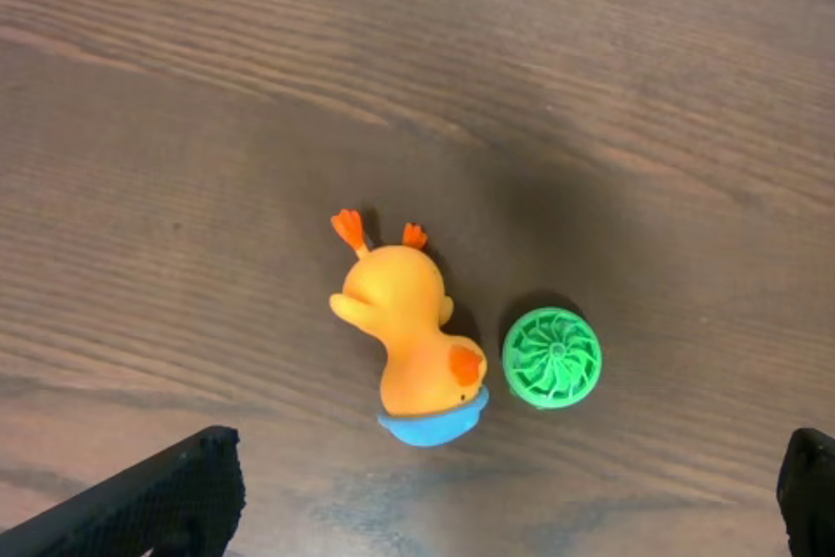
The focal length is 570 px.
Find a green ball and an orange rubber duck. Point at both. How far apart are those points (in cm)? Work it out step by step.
Green ball: pixel (552, 345), depth ≈ 29.0 cm
Orange rubber duck: pixel (392, 301), depth ≈ 27.3 cm
Offset in the image plane ≈ 8.2 cm
Depth offset = 29.0 − 27.3 = 1.7 cm
Total distance = √(offset in the image plane² + depth offset²) = √(8.2² + 1.7²) = 8.4 cm
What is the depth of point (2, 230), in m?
0.309
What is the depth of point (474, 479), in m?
0.292
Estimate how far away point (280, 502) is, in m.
0.279
